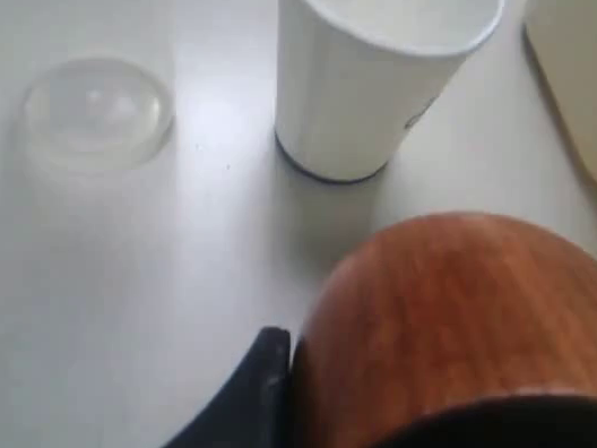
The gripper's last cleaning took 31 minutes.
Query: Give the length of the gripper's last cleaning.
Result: 31 minutes
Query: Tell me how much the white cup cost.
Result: Can't tell from the photo.
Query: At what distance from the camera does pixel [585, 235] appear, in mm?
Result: ~235mm
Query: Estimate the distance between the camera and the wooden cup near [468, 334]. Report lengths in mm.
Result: ~77mm
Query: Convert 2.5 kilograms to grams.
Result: 2,500 grams
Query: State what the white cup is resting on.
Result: The white cup is resting on a pale, smooth surface.
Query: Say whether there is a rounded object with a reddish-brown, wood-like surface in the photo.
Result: Yes, there is a rounded reddish-brown object with a wood-like surface.
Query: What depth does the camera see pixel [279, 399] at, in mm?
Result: ~90mm
